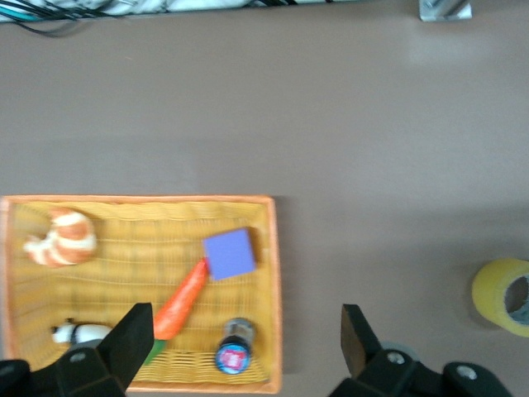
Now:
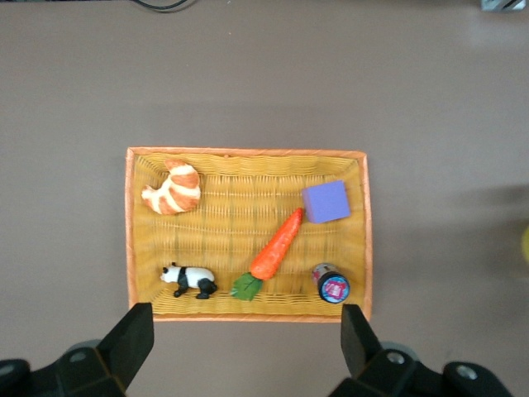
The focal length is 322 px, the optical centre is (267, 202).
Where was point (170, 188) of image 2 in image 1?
[55, 239]
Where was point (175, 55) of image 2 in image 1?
[68, 84]
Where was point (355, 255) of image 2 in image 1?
[265, 312]
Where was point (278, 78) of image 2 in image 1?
[184, 106]
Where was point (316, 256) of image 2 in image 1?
[230, 310]
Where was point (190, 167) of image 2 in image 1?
[78, 215]
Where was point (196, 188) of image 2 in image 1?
[86, 238]
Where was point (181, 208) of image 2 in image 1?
[69, 262]
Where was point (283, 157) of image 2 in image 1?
[178, 203]
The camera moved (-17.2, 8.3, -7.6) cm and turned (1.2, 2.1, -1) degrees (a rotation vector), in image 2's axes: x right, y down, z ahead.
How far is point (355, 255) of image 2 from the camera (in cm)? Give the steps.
Same point in image 1: (265, 312)
Lens distortion: small
With the camera's turn undone = (265, 312) rotated by (-1.2, -2.1, 1) degrees = (251, 320)
Disparity in x = 251 - 355 = -104 px
Pixels from centre = 251 - 267 = -16 px
Depth = (focal length * move right - pixels from centre * move ahead) / disparity = (322 * (-17.2) - (-16) * (-7.6)) / (-104) = (-5538.4 - 121.6) / (-104) = -5660 / (-104) = 54.4 cm
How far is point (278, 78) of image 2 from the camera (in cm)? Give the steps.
Same point in image 1: (184, 106)
Lens distortion: small
With the camera's turn undone = (184, 106) rotated by (-1.2, -2.1, 1) degrees = (173, 111)
Disparity in x = 173 - 278 = -105 px
Pixels from centre = 173 - 267 = -94 px
Depth = (focal length * move right - pixels from centre * move ahead) / disparity = (322 * (-17.2) - (-94) * (-7.6)) / (-105) = (-5538.4 - 714.4) / (-105) = -6252.8 / (-105) = 59.6 cm
